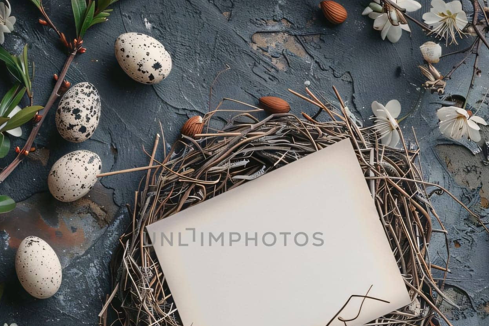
Tell me if the speckled quail egg near (38,267) would slide into a 40 mm opening without touching the sides. Yes or no? yes
How long is the speckled quail egg near (38,267) please, in millimetres? Probably 33 mm.
Please report the distance between the lens and the cream paper card near (278,263). In millimetres, please. It's about 336 mm away.
What distance is the speckled quail egg near (38,267) from the camera at, in millimetres? 318 mm.
